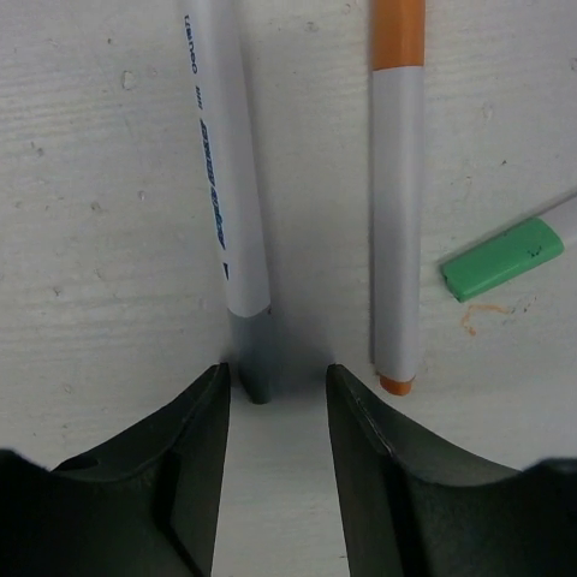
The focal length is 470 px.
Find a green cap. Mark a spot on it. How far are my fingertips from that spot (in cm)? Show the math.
Where the fingertips would meet: at (276, 353), depth ≈ 14.9 cm
Green cap: at (507, 255), depth ≈ 13.4 cm
Ahead = object depth − fingertip depth = 13.4 − 14.9 = -1.5 cm
Right of the fingertips ≈ 6.6 cm
Down from the fingertips ≈ -3.0 cm
Straight-line distance = √(ahead² + right² + down²) = √((-1.5)² + 6.6² + (-3.0)²) = 7.4 cm
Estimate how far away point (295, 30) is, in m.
0.12
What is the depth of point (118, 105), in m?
0.12
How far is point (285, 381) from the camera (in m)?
0.15
